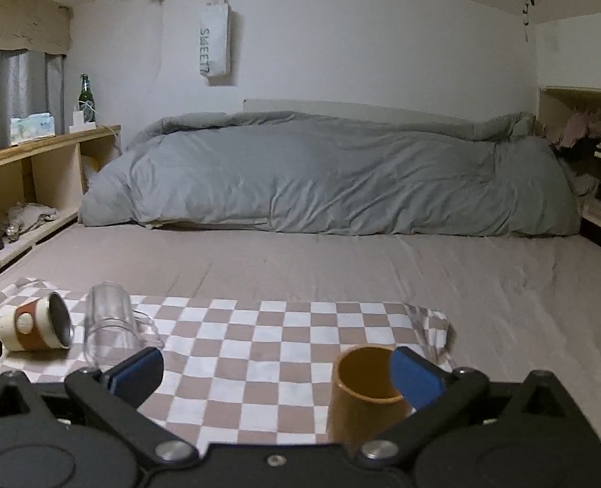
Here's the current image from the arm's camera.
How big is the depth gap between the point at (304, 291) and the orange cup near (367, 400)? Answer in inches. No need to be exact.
22 inches.
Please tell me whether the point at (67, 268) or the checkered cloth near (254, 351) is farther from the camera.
The point at (67, 268).
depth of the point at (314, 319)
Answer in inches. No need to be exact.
21 inches.
